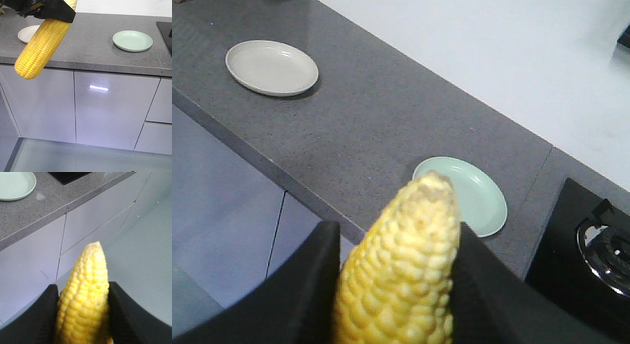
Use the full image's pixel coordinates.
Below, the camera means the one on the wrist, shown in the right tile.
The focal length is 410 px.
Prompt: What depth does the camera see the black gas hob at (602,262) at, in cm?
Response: 81.7

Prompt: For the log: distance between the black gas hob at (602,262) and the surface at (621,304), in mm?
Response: 78

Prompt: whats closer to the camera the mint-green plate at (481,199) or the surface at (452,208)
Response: surface at (452,208)

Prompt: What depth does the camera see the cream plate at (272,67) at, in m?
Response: 0.928

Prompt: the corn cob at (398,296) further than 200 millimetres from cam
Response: no

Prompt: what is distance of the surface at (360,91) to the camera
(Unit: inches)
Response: 38.7

